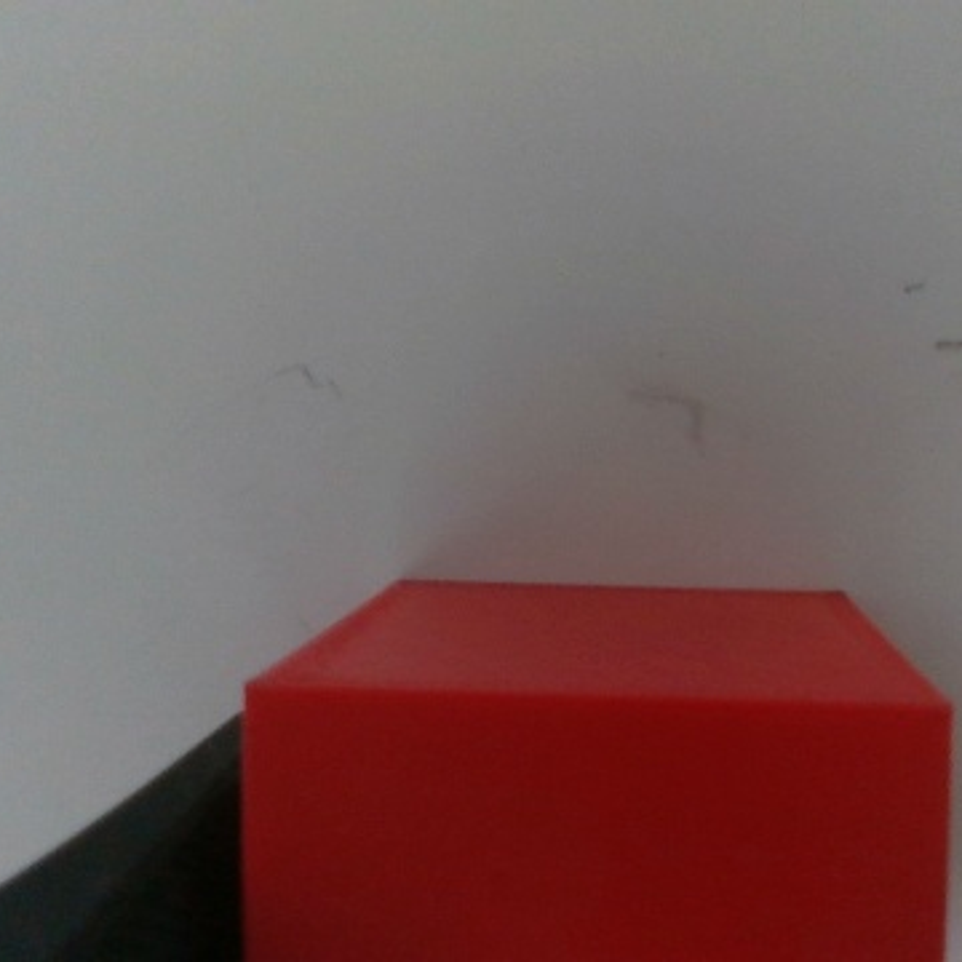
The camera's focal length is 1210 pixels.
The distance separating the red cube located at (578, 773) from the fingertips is 2.9 centimeters.
